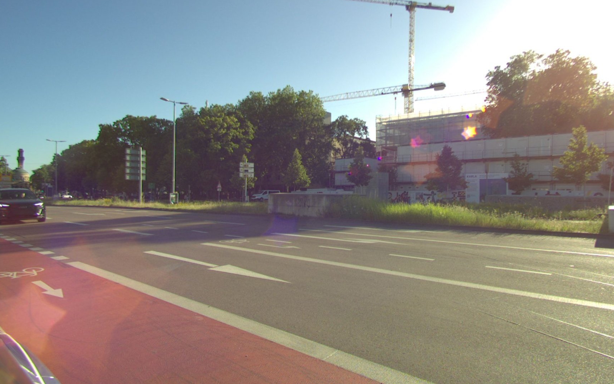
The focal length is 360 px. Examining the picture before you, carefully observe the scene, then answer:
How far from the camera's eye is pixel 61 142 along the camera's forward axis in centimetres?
4983

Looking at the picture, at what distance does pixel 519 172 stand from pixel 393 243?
38.6 metres

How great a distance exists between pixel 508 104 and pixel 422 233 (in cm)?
5027

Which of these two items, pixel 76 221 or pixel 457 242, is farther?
pixel 76 221

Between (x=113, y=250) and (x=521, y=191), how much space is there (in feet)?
137

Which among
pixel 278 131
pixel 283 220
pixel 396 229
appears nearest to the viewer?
pixel 396 229

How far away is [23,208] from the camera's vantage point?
17.4 meters

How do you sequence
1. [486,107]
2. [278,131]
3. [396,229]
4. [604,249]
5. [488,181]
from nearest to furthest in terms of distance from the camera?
[604,249] < [396,229] < [488,181] < [486,107] < [278,131]

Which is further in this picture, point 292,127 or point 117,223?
point 292,127

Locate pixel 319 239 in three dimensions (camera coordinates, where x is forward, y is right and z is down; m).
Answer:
(10.34, 0.37, 1.34)

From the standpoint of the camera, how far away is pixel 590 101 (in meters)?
47.4

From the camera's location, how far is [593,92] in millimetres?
45084

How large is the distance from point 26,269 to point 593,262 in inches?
426

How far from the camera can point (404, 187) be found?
53255mm

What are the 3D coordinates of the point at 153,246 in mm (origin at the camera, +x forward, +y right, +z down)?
(9893, -4226, 1441)

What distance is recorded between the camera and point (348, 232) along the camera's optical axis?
467 inches

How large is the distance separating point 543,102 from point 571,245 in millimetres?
48081

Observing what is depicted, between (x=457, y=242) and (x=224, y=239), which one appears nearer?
(x=457, y=242)

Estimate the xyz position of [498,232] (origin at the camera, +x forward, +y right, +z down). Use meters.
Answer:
(11.15, 6.05, 1.24)

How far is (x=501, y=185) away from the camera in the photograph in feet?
142

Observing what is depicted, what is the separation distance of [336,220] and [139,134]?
70975 mm

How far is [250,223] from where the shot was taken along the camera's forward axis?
15934 millimetres

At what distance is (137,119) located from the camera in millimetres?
74939
